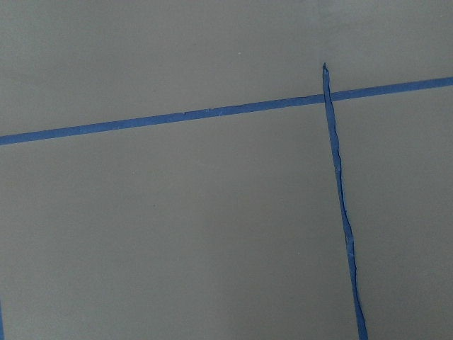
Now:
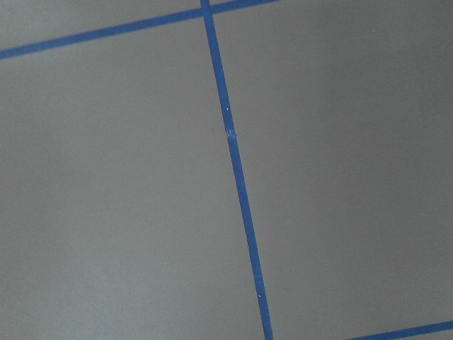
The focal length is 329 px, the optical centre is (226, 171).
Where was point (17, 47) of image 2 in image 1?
out of view
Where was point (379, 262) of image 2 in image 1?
out of view
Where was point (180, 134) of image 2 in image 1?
out of view
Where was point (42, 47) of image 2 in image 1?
out of view
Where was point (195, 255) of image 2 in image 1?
out of view
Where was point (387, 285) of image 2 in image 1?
out of view
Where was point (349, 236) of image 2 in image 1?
out of view
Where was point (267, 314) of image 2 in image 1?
out of view
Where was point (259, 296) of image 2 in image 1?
out of view
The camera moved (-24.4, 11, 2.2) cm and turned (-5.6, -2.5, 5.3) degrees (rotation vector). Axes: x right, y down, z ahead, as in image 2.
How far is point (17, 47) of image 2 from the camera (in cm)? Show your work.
In image 1: out of view, so can't triangulate
Depth ~ 37.6 cm
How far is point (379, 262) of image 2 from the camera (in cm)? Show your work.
In image 1: out of view, so can't triangulate
Depth ~ 37.0 cm
